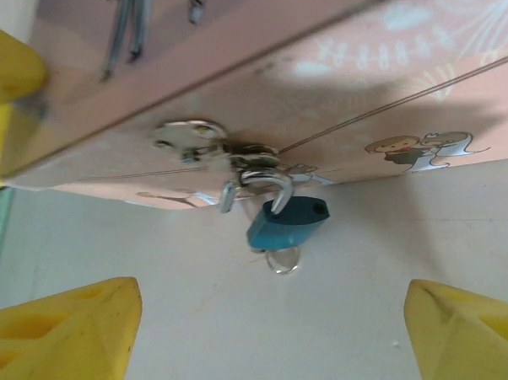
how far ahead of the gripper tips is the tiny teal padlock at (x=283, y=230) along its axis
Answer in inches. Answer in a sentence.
Measured along the approach axis, the fingertips are short of the tiny teal padlock at (x=283, y=230) by 1.2 inches.
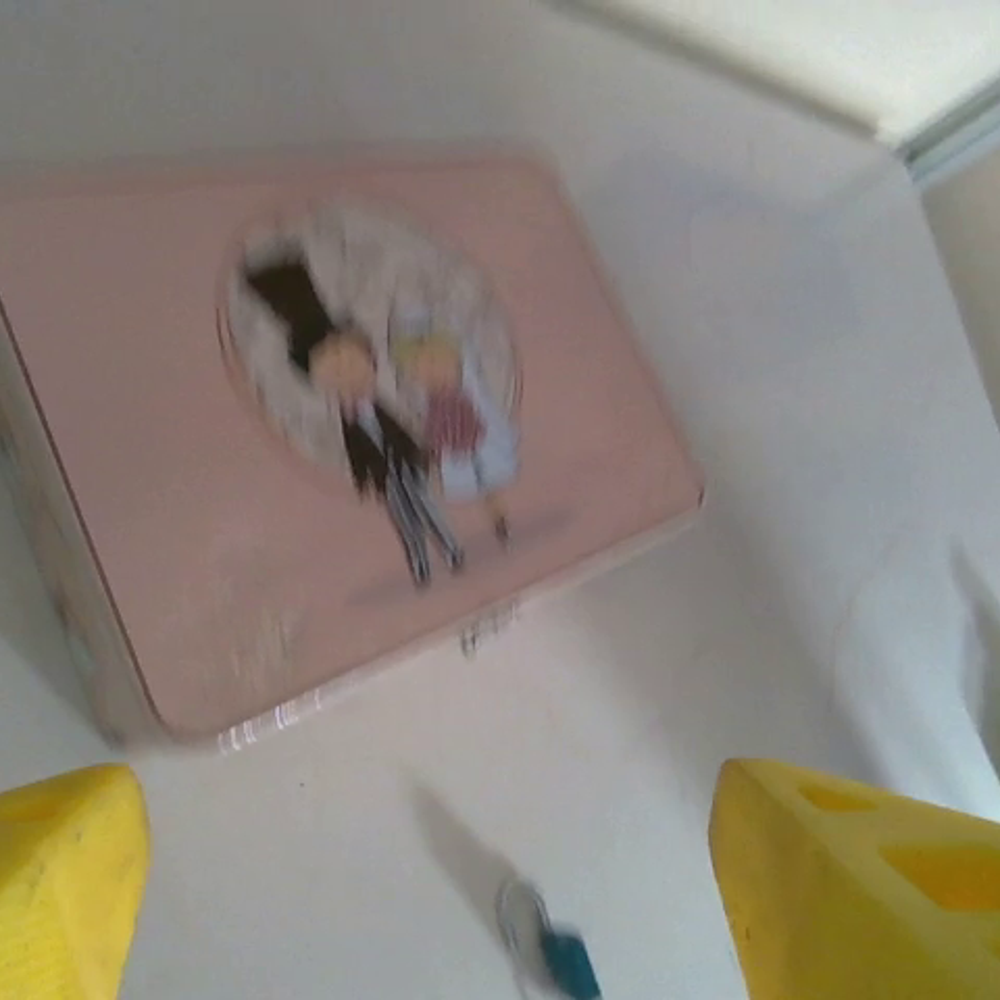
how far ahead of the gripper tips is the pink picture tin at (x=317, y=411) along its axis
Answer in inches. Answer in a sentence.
Measured along the approach axis, the fingertips are short of the pink picture tin at (x=317, y=411) by 7.2 inches.
